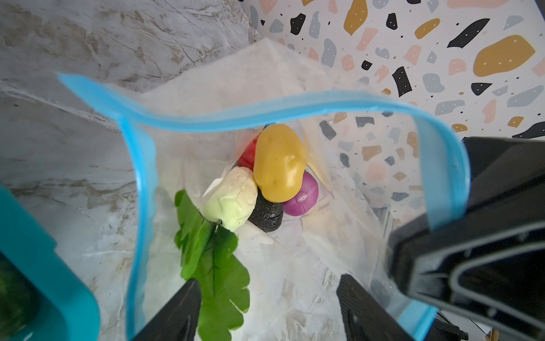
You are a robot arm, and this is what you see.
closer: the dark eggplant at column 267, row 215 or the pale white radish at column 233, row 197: pale white radish
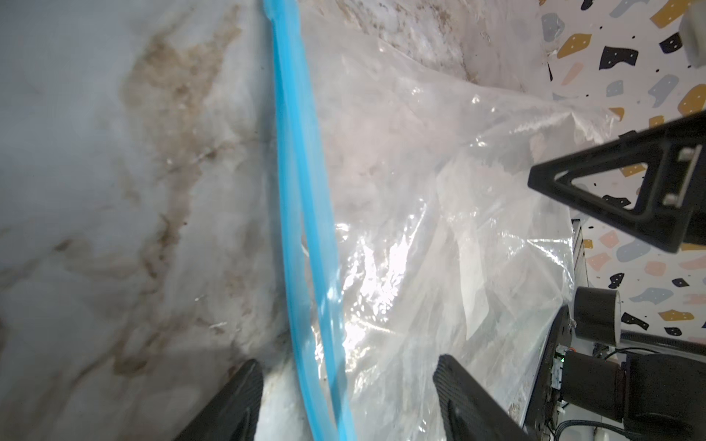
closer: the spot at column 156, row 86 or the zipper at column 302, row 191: spot at column 156, row 86
